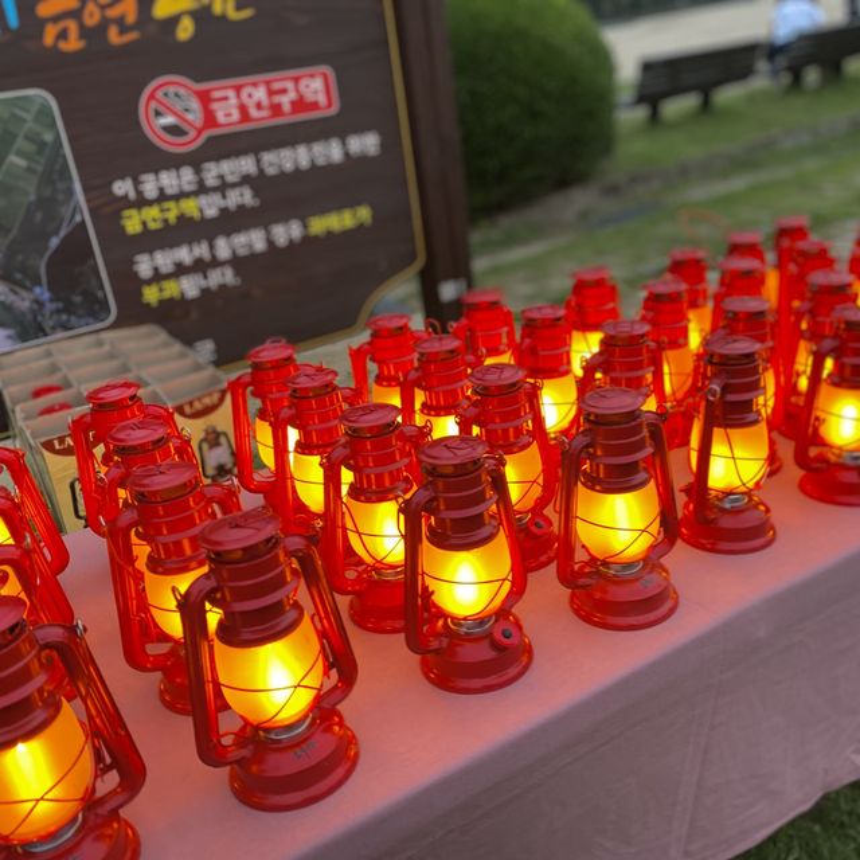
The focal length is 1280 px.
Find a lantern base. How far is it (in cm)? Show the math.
Location: (296, 765)
Edge pixels: (234, 793), (355, 737)
Size in the image = sqrt((355 - 234)^2 + (793 - 737)^2) = 133 px
Actual size ≈ 8.6 cm
Depth = focal length * actual size / size in the image = 1280 * 8.6 / 133 = 82.8 cm
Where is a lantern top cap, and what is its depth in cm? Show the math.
Location: (239, 531)
Edge pixels: (200, 542), (278, 522)
Size in the image = sqrt((278 - 200)^2 + (542 - 522)^2) = 81 px
Actual size ≈ 4.8 cm
Depth = focal length * actual size / size in the image = 1280 * 4.8 / 81 = 75.9 cm
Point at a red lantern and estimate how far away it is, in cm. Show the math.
Location: (270, 667)
Edge pixels: (243, 513), (292, 806)
Size in the image = sqrt((292 - 243)^2 + (806 - 513)^2) = 297 px
Actual size ≈ 18.5 cm
Depth = focal length * actual size / size in the image = 1280 * 18.5 / 297 = 79.7 cm
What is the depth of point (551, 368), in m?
1.076
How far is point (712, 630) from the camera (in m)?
0.926
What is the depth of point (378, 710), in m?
0.885
